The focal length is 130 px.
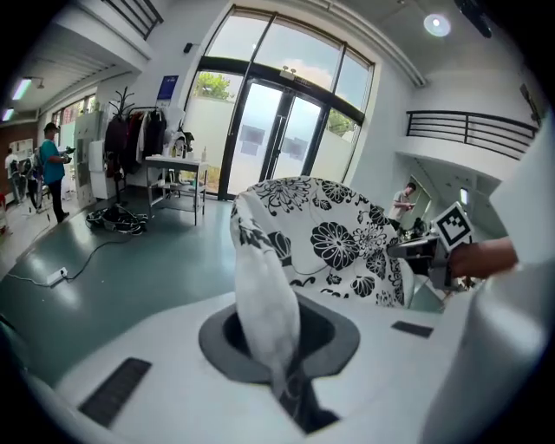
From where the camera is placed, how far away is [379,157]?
2323 millimetres

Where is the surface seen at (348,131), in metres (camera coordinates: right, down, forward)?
(1.549, -1.945, 2.259)

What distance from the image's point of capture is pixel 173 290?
2.316 feet

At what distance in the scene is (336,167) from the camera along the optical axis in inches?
102.07

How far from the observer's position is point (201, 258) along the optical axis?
105.6 cm

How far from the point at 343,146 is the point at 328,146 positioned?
40.6 centimetres

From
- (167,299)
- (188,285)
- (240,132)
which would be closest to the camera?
(167,299)

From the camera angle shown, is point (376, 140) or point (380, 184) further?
point (380, 184)

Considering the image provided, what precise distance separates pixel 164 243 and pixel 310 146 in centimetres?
274.6

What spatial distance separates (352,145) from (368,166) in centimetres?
57.3

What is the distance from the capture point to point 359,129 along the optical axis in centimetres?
222.8

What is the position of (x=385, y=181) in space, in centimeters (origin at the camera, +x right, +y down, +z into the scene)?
(275.1, -101.8, 264.3)

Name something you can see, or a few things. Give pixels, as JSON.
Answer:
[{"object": "fabric", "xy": [264, 304]}]

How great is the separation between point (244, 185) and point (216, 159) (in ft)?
2.27

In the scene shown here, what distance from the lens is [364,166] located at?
236.6 cm

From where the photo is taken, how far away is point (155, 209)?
1.48 m

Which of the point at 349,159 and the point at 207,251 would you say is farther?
the point at 349,159

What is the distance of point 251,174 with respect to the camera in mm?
2334
